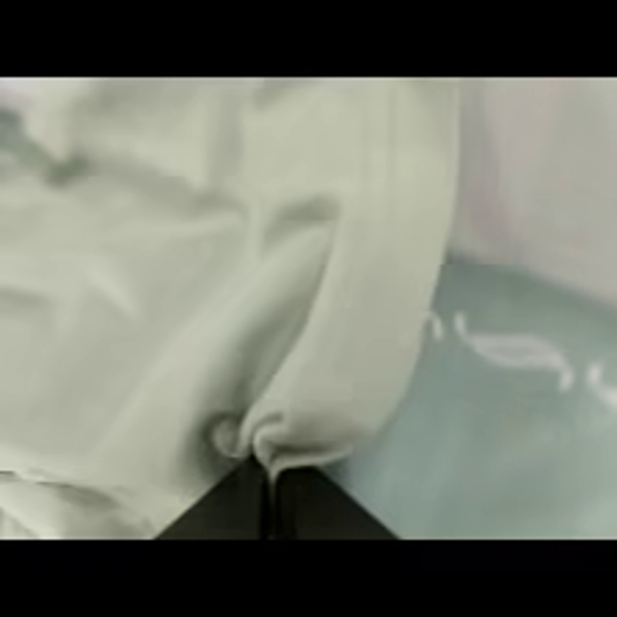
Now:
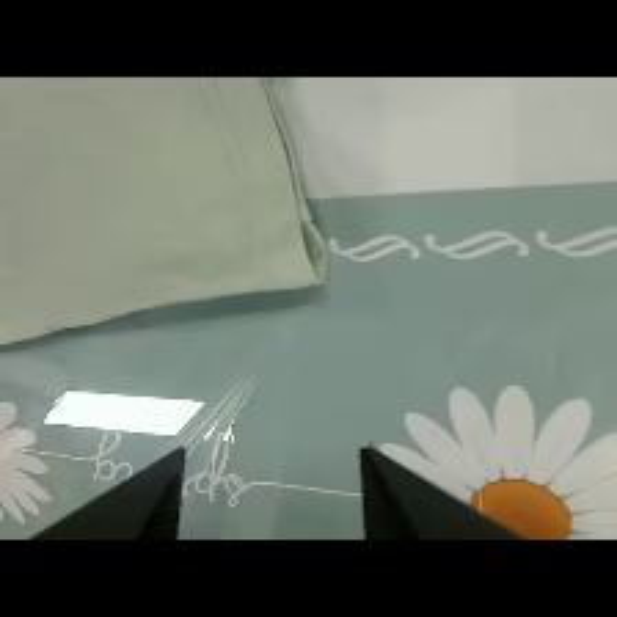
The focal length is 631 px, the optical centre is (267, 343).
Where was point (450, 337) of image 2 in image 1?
out of view
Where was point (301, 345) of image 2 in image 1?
out of view
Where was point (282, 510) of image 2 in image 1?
out of view
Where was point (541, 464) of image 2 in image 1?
out of view
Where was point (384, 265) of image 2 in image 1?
out of view
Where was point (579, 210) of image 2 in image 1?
out of view
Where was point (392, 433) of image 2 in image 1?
out of view
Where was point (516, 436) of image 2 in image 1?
out of view
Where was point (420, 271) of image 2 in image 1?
out of view
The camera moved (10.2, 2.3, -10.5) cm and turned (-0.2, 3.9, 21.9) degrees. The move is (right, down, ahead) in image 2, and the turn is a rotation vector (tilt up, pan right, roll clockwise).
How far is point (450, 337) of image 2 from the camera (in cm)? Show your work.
Match in image 1: out of view, so can't triangulate
Depth ≈ 23.4 cm
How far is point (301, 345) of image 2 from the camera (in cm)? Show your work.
Match in image 1: out of view, so can't triangulate
Depth ≈ 26.2 cm
